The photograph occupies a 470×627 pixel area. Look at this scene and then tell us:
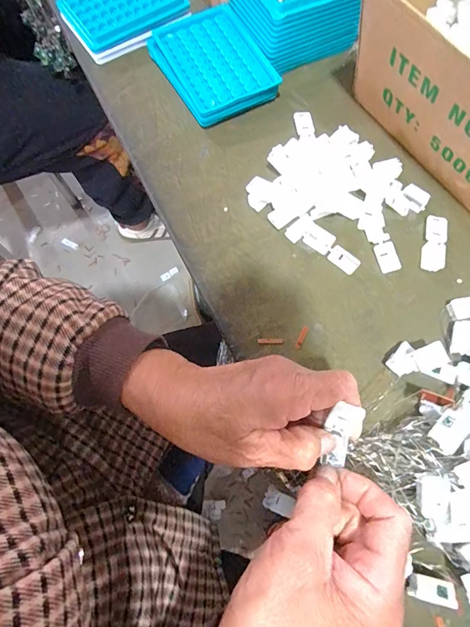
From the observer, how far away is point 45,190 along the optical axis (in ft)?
3.812

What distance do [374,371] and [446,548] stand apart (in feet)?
0.417

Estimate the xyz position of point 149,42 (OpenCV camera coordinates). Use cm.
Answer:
(-9.5, -30.5, 39.2)

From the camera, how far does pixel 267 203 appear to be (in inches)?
13.93

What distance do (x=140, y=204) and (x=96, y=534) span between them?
27.75 inches

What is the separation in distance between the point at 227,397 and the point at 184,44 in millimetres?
387

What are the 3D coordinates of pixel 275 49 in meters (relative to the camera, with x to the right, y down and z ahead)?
(0.043, -0.282, 0.379)

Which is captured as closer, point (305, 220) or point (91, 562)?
point (91, 562)

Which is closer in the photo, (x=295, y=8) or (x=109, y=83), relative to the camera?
(x=295, y=8)

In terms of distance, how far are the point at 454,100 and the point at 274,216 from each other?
0.537 feet

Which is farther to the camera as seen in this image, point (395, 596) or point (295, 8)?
point (295, 8)

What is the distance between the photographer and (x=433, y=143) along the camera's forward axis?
343mm

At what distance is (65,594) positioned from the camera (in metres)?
0.196

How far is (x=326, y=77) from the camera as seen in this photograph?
1.372 ft

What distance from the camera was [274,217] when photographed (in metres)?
0.348

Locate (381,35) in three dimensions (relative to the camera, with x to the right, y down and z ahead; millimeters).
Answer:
(122, -232, 299)

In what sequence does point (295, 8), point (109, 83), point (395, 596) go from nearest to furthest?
point (395, 596)
point (295, 8)
point (109, 83)

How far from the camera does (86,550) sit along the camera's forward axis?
28.1 cm

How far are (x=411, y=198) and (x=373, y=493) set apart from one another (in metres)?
0.272

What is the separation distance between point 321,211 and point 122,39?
0.306 meters

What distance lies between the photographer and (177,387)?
0.818 ft

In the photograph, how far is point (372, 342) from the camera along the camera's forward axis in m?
0.332

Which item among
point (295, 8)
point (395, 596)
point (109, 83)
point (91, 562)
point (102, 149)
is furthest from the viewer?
point (102, 149)
